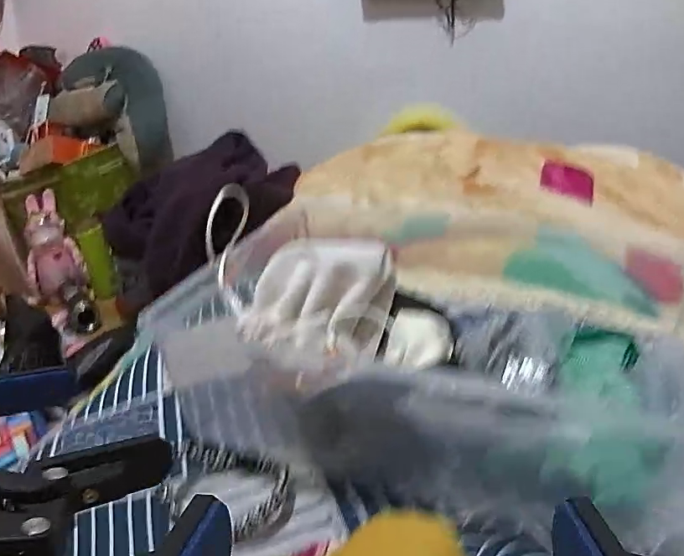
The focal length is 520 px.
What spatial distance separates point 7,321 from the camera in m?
0.729

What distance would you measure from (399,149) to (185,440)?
696mm

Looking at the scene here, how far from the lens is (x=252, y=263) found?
0.981 ft

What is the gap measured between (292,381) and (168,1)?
182.8cm

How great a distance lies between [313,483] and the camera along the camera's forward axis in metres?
0.221

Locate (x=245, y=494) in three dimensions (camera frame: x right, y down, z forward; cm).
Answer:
(-4.6, 9.7, 22.0)

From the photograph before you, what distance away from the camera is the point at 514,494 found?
17.6cm

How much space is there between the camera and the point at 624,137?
1.367 meters

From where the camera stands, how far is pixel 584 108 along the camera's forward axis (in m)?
1.373

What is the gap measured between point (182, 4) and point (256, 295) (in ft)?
5.665

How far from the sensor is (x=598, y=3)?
3.986 ft

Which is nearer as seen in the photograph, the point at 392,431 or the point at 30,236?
the point at 392,431

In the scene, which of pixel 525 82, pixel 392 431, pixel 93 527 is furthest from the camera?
pixel 525 82

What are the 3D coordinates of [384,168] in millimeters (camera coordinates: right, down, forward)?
(65, -179, 828)

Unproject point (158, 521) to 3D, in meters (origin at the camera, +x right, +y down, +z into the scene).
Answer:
(-0.088, 0.108, 0.211)

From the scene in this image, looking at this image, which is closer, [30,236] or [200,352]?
[200,352]

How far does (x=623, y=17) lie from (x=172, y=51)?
57.05 inches

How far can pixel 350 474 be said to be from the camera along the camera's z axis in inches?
8.43

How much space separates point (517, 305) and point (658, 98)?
1366mm

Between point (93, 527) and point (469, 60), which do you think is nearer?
point (93, 527)

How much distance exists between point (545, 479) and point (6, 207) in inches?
75.66

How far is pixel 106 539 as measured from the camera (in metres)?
0.203

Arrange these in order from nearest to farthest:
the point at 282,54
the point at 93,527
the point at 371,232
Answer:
the point at 93,527
the point at 371,232
the point at 282,54
